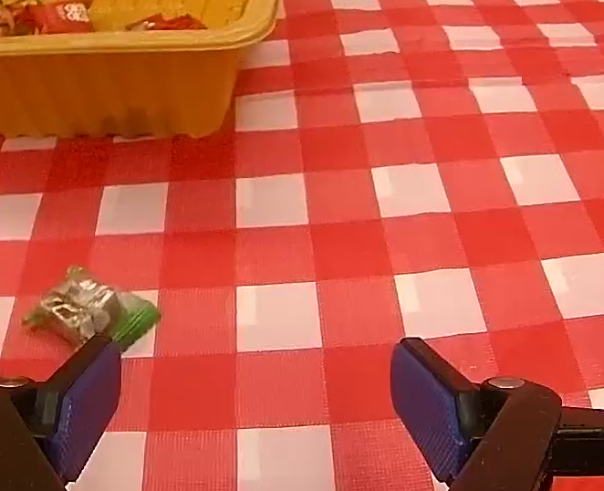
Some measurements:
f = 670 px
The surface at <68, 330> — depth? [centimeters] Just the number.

21.5

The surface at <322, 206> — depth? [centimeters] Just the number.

26.3

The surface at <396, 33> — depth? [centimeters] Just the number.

34.7

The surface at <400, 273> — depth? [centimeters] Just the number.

24.0

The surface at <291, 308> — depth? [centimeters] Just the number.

23.2

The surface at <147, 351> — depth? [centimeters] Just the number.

22.1

